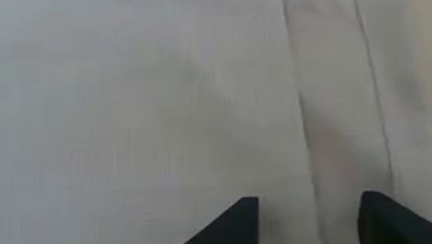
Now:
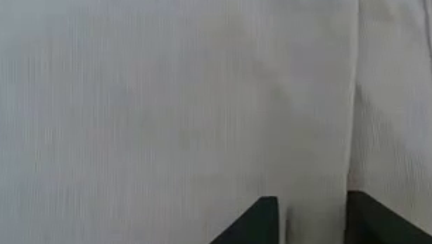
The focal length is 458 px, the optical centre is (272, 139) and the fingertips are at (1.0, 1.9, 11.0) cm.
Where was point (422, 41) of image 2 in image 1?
[355, 27]
